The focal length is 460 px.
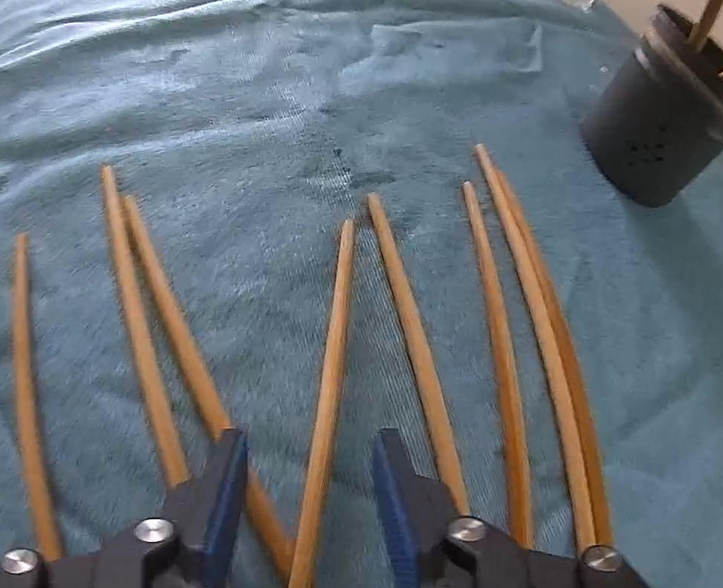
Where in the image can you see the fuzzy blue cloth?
(203,74)

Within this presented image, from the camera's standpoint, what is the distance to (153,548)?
0.212 feet

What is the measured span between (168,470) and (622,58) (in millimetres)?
459

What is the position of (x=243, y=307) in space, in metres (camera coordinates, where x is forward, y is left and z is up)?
(0.156, 0.041, -0.004)

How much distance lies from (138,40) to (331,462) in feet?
0.792

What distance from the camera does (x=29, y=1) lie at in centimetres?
22.1

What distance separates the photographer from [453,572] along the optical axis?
7.1 cm

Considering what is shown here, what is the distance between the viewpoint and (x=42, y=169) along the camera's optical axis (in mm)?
162

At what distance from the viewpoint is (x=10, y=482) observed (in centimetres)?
10.9

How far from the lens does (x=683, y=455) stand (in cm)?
17.0

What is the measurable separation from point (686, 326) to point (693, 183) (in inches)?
5.52

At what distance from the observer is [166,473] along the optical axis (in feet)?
0.405

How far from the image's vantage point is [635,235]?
8.81 inches

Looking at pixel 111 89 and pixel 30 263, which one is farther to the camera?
pixel 111 89

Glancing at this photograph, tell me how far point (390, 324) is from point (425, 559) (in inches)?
3.96

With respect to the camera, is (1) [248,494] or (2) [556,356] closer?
(1) [248,494]

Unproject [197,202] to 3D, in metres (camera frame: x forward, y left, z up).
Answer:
(0.171, 0.064, 0.037)

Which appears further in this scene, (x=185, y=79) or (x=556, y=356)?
(x=185, y=79)
